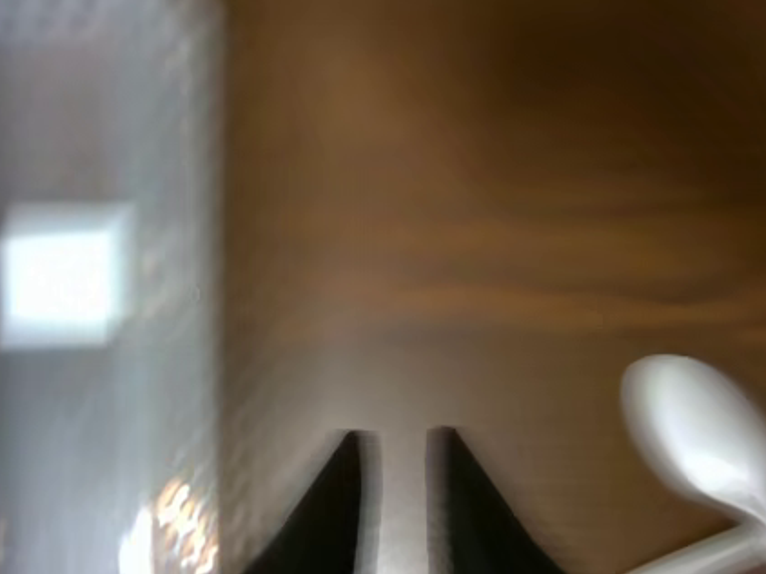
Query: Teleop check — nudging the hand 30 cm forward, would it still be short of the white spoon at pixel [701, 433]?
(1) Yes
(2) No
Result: (2) No
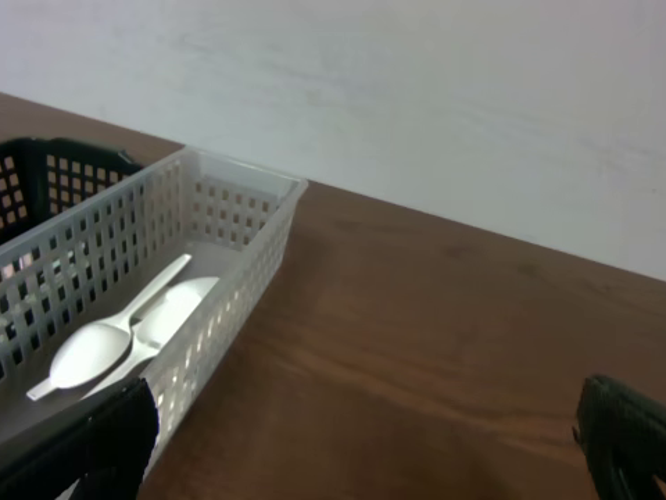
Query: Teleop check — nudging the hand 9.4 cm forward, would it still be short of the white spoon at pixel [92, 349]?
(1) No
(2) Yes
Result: (2) Yes
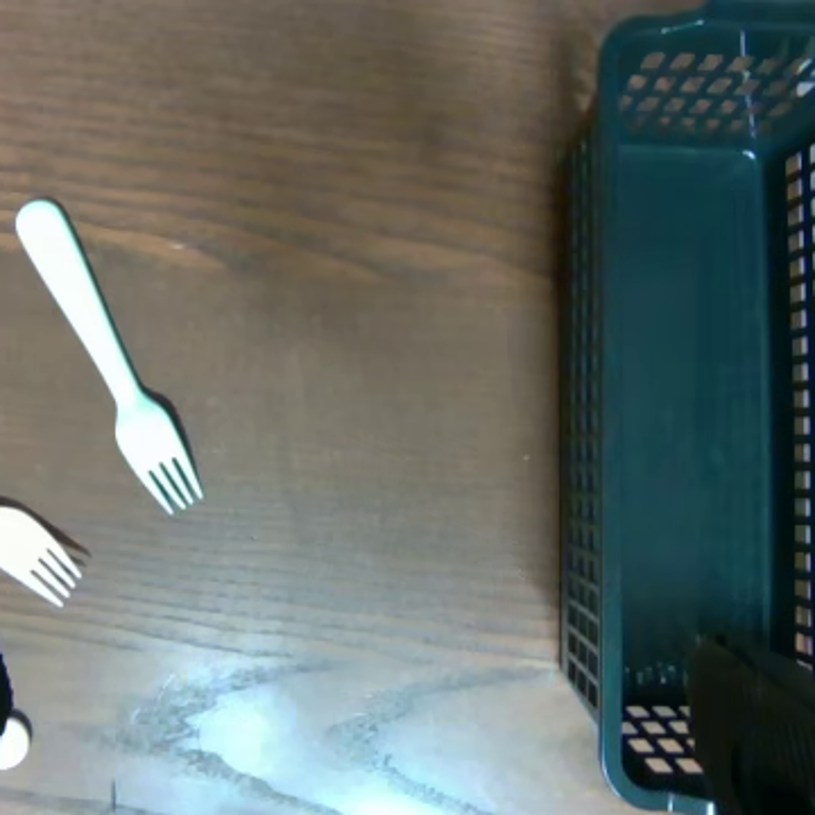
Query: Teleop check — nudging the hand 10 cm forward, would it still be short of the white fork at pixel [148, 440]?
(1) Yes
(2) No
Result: (1) Yes
